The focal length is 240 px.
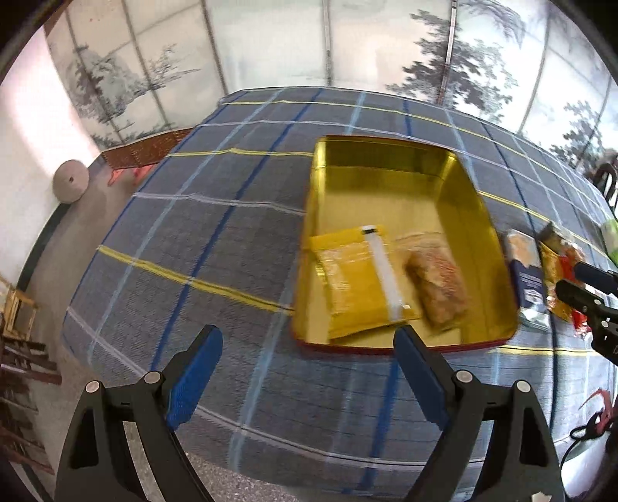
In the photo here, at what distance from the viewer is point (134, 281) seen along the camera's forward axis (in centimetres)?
22.4

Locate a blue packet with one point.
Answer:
(529, 286)

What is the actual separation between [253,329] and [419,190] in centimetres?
24.5

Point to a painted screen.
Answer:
[270,46]

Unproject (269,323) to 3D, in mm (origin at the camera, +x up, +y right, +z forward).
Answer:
(-51, -33, 194)

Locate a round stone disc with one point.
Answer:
(72, 182)

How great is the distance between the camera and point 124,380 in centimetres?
16.4

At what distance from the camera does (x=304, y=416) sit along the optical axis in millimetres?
153

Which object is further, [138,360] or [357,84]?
[357,84]

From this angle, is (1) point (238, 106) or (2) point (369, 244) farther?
(1) point (238, 106)

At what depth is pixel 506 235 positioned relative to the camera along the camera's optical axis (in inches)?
8.25

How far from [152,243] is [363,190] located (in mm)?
267

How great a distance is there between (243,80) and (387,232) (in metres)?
1.076

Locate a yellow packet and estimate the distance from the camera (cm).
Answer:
(348,282), 18.6 cm

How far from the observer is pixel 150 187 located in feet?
1.040

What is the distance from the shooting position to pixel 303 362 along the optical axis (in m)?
0.176

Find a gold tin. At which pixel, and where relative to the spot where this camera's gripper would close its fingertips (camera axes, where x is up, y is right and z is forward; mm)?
(379, 201), offset (104, 81, 126)

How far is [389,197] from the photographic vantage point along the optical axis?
0.259 meters

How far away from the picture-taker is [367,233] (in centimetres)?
21.3

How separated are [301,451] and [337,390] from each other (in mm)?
58

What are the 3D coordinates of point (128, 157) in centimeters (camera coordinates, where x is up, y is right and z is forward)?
(81.7, -140.0, 132.8)

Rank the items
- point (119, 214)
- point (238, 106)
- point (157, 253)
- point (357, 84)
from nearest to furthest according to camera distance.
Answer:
point (157, 253), point (119, 214), point (238, 106), point (357, 84)

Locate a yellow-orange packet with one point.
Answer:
(552,263)
